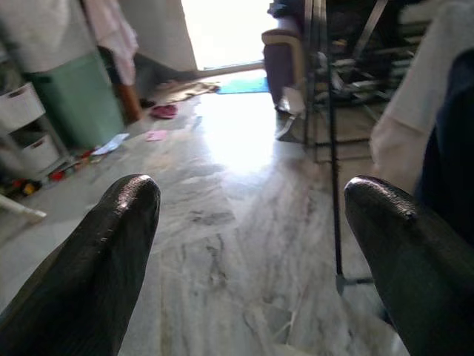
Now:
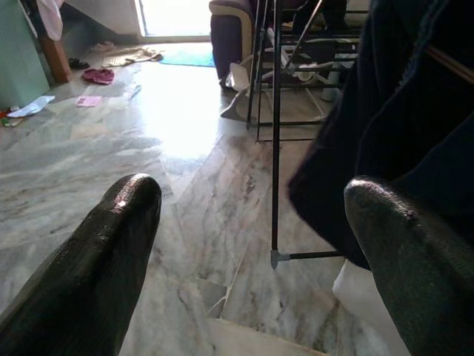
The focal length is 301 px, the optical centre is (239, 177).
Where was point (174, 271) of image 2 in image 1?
[239, 295]
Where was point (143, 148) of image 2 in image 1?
[205, 175]
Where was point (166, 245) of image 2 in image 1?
[230, 269]
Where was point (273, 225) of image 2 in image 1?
[336, 248]
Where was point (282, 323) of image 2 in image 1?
[352, 353]
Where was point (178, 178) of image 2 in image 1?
[239, 203]
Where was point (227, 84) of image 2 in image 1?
[282, 108]
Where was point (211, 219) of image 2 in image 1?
[273, 243]
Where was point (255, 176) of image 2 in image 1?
[315, 198]
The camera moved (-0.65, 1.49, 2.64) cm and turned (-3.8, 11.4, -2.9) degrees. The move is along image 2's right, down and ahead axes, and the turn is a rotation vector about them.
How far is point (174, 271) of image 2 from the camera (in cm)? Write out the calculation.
Match in image 1: (239, 295)
Lens distortion: small
Corrected for the turn = (239, 295) rotated by (3.8, -11.4, 2.9) degrees = (174, 273)
Parallax in y = 273 - 271 = 2 px, too small to triangulate
Depth by eye ≈ 91.2 cm
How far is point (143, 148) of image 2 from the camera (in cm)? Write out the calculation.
Match in image 1: (205, 175)
Lens distortion: small
Corrected for the turn = (205, 175) rotated by (3.8, -11.4, 2.9) degrees = (143, 151)
Parallax in y = 151 - 148 = 3 px, too small to triangulate
Depth by eye ≈ 139.2 cm
